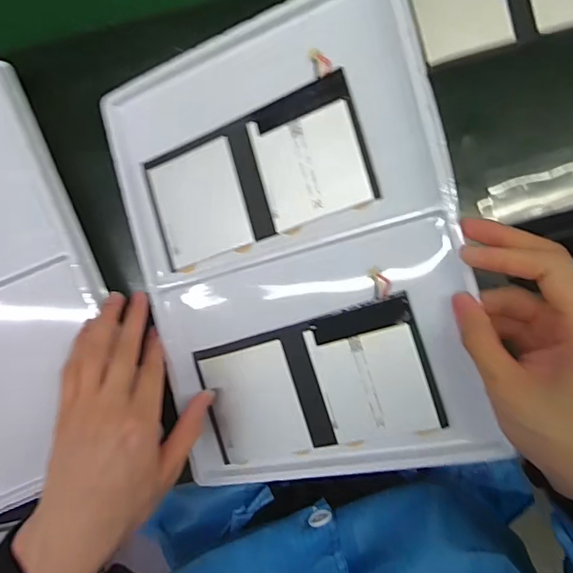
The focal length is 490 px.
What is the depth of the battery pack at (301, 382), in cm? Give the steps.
Endpoints: (209, 413), (423, 344)
Real size ≈ 16.2 cm
Size in pixels = √((423 − 209)² + (413 − 344)²) = 225 px
Distance from the camera = focal length × real size ÷ size in pixels = 490 × 16.2 ÷ 225 = 35.3 cm
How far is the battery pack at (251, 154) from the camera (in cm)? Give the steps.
Endpoints: (152, 199), (358, 122)
Real size ≈ 16.2 cm
Size in pixels = √((358 − 152)² + (199 − 122)²) = 220 px
Distance from the camera = focal length × real size ÷ size in pixels = 490 × 16.2 ÷ 220 = 36.1 cm
